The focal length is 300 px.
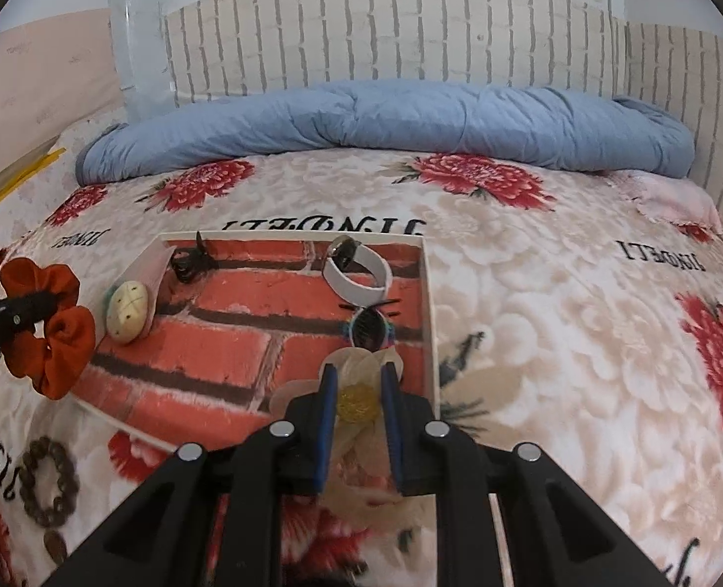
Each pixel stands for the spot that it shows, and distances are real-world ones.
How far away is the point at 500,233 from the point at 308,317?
246 millimetres

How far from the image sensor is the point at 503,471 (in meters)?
0.06

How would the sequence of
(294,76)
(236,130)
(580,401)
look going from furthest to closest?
(294,76)
(236,130)
(580,401)

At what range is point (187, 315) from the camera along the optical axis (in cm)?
26.5

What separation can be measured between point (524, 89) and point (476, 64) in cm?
29.0

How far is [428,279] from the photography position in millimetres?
248

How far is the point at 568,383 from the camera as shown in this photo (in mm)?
194

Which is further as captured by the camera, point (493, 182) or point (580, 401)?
point (493, 182)

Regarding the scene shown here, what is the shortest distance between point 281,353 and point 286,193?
1.035 feet

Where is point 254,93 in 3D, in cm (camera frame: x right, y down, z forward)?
(-39.8, -75.0, 90.8)

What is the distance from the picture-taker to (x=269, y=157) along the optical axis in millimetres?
637

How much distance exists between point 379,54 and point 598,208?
837 millimetres

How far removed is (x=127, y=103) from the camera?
81.6 cm

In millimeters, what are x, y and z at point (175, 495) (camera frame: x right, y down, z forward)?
(-43, 47, 49)

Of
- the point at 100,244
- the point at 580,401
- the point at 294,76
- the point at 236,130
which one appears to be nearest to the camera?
the point at 580,401

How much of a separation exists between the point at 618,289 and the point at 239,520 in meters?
0.40

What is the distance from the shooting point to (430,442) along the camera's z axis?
7.5 centimetres

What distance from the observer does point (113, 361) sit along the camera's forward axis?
218mm

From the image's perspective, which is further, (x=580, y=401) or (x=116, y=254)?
(x=116, y=254)

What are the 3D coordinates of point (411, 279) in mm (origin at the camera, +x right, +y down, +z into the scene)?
(49, -14, 297)

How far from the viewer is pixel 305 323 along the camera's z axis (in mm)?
258

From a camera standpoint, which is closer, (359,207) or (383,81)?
(359,207)

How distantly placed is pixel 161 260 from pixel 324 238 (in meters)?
0.18
